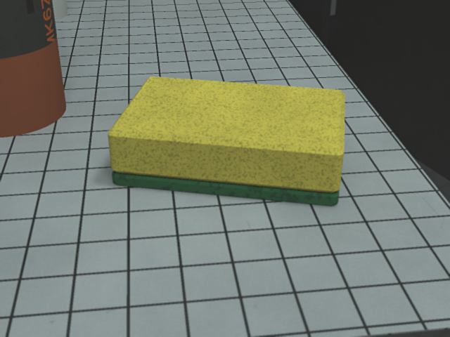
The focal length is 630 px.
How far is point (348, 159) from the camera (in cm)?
29.0
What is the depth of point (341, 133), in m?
0.257
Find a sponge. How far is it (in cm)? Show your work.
Pixel: (231, 140)
Edges: (108, 131), (343, 148)
Size in the image = √((343 - 108)² + (148 - 131)²) = 236 px
True size ≈ 9.5 cm
Distance = focal length · true size / size in the image = 630 · 9.5 / 236 = 25.4 cm
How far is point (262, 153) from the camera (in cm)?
24.9
